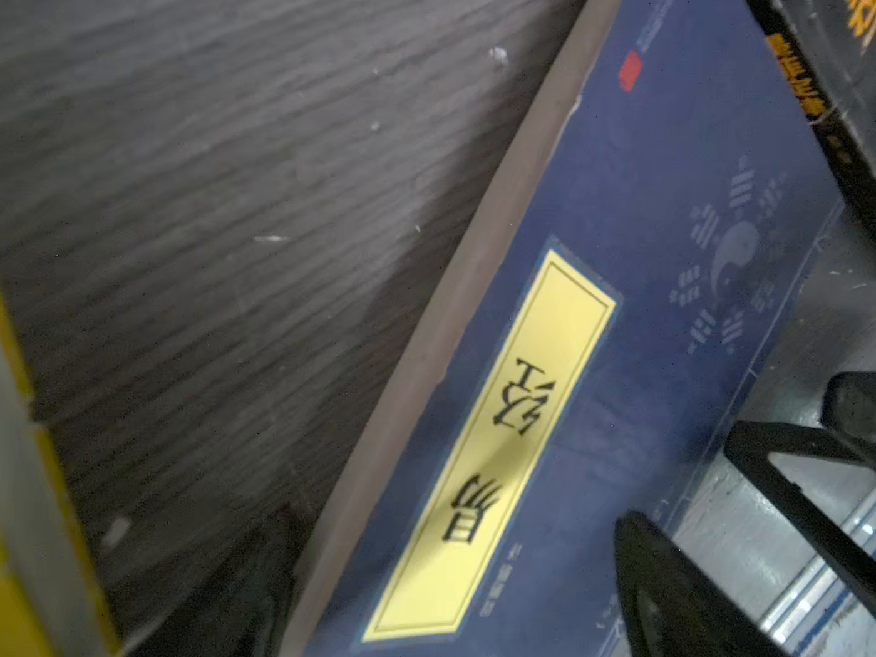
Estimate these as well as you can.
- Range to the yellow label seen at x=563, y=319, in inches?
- 4.0 inches.
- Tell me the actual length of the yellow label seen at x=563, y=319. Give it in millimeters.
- 92 millimeters.
